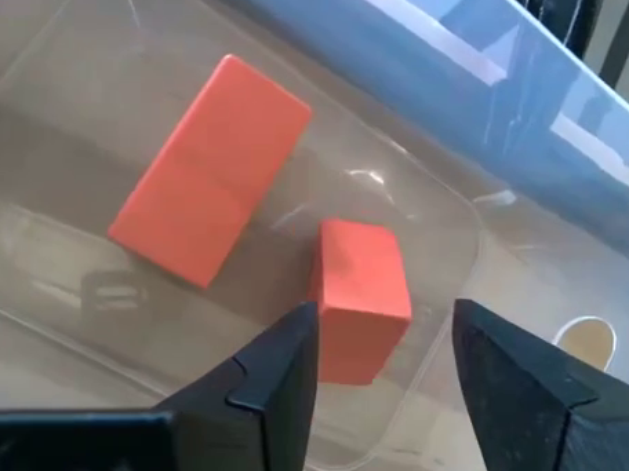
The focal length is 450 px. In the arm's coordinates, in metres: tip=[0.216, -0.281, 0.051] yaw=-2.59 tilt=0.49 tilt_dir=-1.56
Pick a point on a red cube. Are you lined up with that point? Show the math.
Red cube: at (360, 299)
Where the gripper would land: (359, 308)
Offset right in the picture ≈ 0.000 m
Offset up in the picture ≈ 0.002 m
Picture right, in the arm's axes = (cos(yaw), sin(yaw)) = (cos(-2.59), sin(-2.59)) = (-0.852, -0.524)
Picture up, in the arm's axes = (-sin(yaw), cos(yaw)) = (0.524, -0.852)
Move = offset right * picture right + offset up * picture up = 0.000 * (-0.852, -0.524) + 0.002 * (0.524, -0.852) = (0.001, -0.002) m
Goal = tip + move = (0.216, -0.281) + (0.001, -0.002) = (0.217, -0.283) m
Length of the move = sqrt(0.001^2 + (-0.002)^2) = 0.002 m
Lined up (within 0.02 m)? 0.002 < 0.02, so yes
